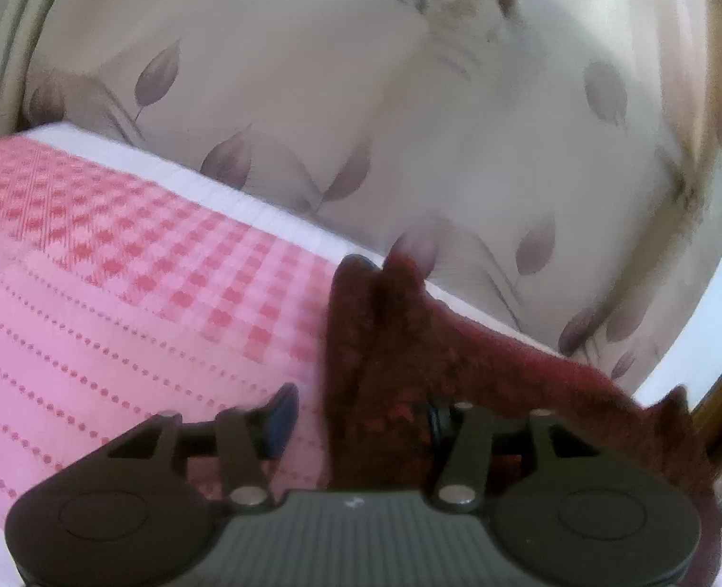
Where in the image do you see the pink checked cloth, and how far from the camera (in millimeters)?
(120, 256), 182 millimeters

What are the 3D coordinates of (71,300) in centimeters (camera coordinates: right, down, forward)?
(-14.3, 0.2, 13.4)

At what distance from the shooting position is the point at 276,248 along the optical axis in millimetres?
296

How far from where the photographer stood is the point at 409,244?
1.320 feet

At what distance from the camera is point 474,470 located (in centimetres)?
6.3

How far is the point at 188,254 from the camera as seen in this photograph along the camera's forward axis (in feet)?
0.727

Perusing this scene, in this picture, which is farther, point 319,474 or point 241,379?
point 241,379

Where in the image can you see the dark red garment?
(386, 351)

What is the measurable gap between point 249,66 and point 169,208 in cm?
17.8

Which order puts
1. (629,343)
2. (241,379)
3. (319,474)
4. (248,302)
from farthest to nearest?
(629,343)
(248,302)
(241,379)
(319,474)

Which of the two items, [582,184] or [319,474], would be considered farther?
[582,184]

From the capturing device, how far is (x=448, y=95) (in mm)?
317

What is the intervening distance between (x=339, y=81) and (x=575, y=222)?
326 millimetres

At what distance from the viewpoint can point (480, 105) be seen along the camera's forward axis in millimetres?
325

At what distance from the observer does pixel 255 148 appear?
13.72 inches

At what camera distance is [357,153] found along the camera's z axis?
13.55 inches

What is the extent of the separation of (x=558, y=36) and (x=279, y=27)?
0.307 meters

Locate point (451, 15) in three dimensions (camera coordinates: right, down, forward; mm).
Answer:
(92, -281, 271)

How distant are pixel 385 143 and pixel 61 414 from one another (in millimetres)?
345
